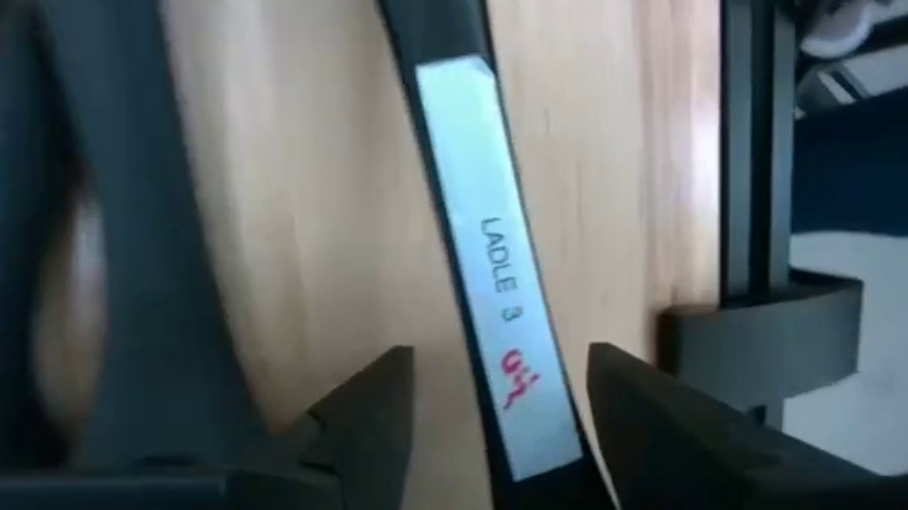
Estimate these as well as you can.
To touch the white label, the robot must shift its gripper 1 centimeter left, 6 centimeters up and 0 centimeters back.
